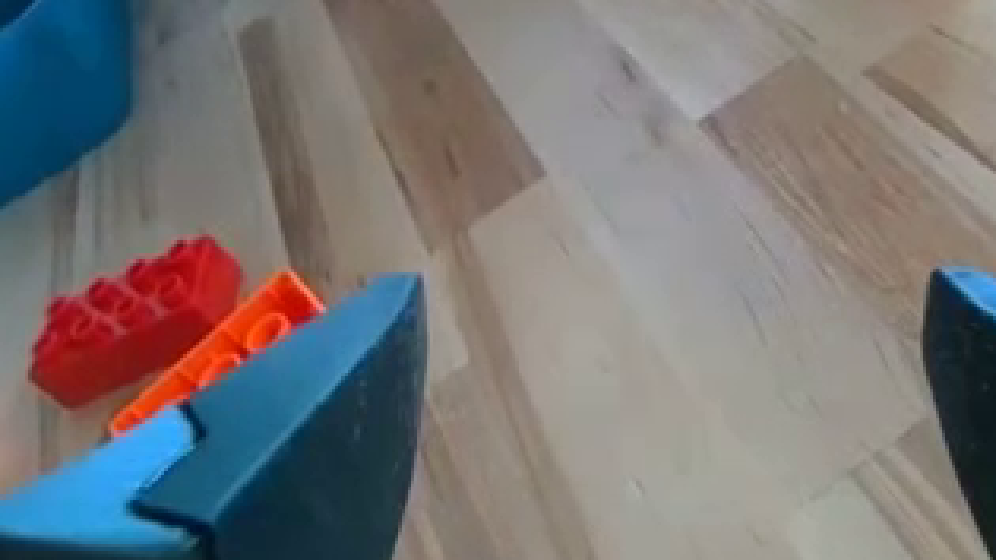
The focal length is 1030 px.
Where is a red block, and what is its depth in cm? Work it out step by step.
Location: (121, 327)
Endpoints: (28, 372), (240, 272)
Span in the image = sqrt((240 - 28)^2 + (372 - 272)^2) = 234 px
True span: about 7.3 cm
Depth = focal length * true span / span in the image = 1030 * 7.3 / 234 = 32.1 cm
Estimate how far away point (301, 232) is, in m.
0.346
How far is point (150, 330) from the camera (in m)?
0.313
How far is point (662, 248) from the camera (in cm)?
27.2
